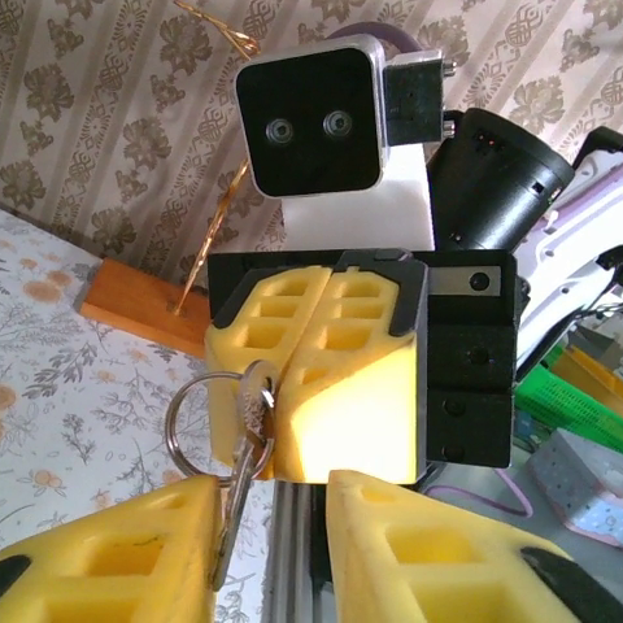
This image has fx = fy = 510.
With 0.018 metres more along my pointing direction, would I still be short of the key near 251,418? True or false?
False.
